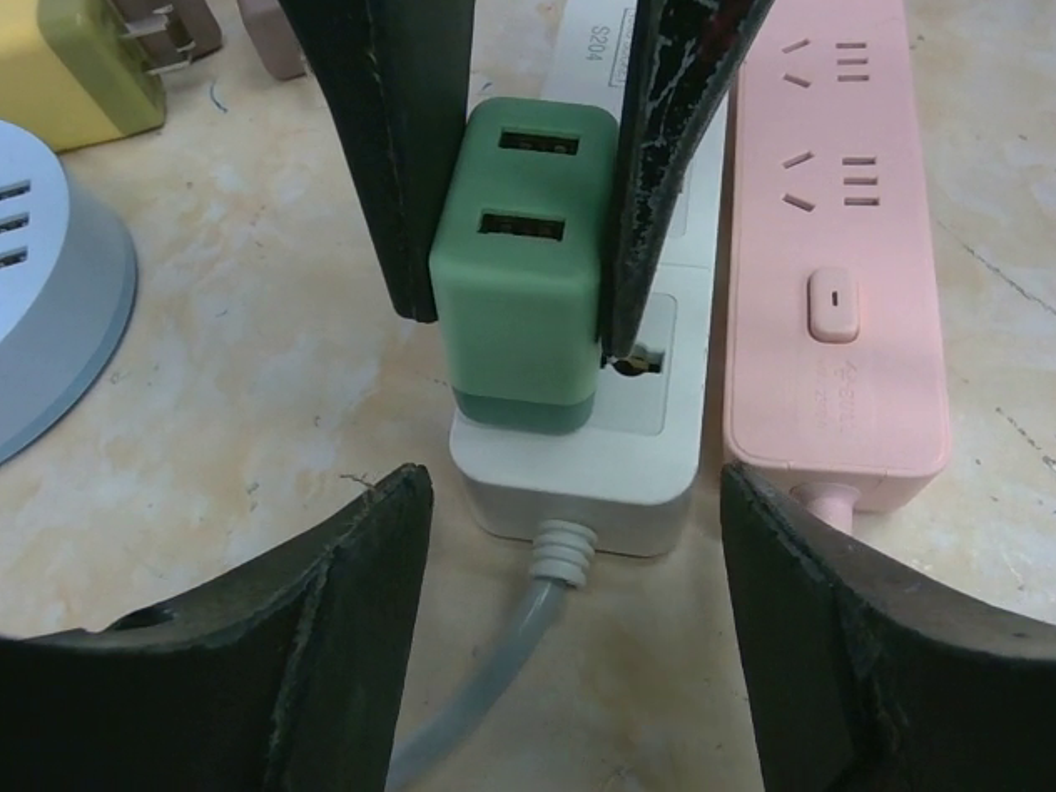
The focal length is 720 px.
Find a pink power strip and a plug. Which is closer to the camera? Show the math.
Pink power strip: at (839, 243), depth ≈ 16.3 cm
Plug: at (522, 274), depth ≈ 10.0 cm
Compare the depths: 10.0 < 16.3
Closer: plug
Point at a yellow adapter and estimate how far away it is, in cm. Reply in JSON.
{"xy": [54, 57], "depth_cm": 20.6}
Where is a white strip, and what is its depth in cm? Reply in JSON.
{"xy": [588, 460], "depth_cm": 13.6}
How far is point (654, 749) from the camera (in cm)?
14.5
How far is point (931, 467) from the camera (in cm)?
13.7
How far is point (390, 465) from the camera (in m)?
0.18
